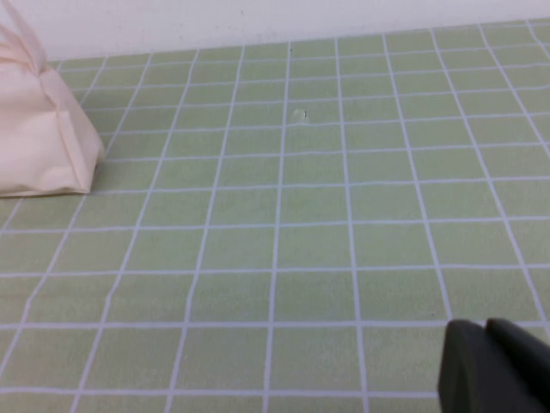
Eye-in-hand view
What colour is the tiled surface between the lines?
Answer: Muted green
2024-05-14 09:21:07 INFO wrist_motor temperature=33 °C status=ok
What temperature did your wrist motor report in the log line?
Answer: 33 °C
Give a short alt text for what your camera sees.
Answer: Tiled surface with a pale fabric-like object at left
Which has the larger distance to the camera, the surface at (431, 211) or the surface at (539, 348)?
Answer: the surface at (431, 211)
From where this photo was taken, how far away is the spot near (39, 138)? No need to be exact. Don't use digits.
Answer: thirteen inches
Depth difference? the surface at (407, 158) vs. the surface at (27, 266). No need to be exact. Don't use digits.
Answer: two inches
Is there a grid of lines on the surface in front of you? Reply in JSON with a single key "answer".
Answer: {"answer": "yes"}
